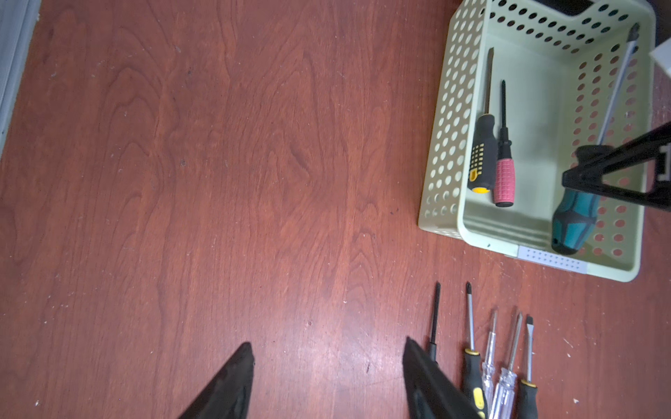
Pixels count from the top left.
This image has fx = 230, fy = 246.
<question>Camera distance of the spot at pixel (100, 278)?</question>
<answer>22.8 centimeters</answer>
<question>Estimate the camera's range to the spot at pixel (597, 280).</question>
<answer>32.8 centimeters</answer>
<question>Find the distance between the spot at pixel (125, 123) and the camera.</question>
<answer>24.2 centimeters</answer>
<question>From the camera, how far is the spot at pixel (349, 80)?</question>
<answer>28.9 centimeters</answer>
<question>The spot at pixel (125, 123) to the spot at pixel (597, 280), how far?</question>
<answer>61.6 centimeters</answer>
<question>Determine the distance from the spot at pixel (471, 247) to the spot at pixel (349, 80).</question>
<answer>24.9 centimeters</answer>
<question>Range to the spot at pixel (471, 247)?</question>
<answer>29.9 centimeters</answer>
